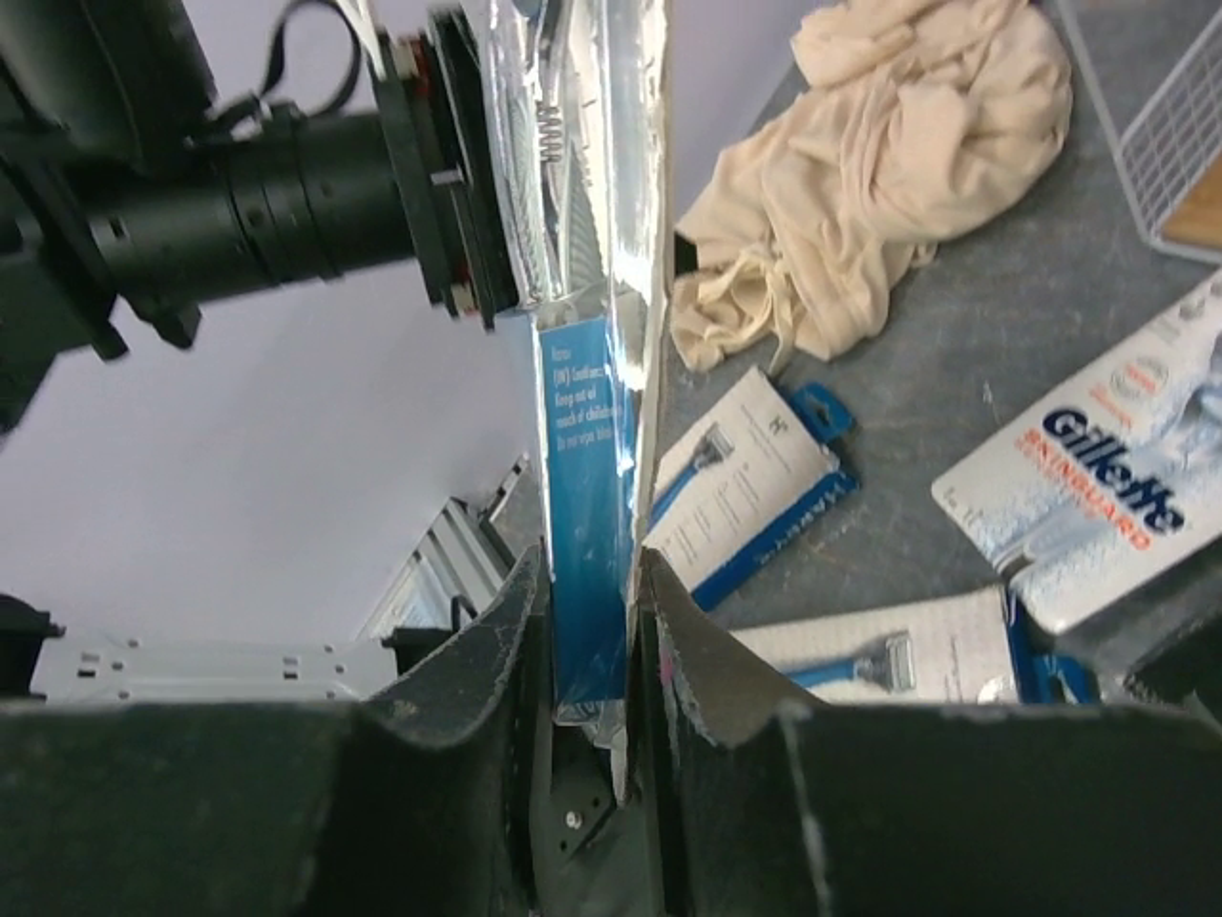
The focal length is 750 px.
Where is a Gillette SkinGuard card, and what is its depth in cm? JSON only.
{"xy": [1096, 491], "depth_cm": 36.1}
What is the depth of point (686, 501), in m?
0.537
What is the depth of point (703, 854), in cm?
6.2
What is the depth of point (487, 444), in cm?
82.6
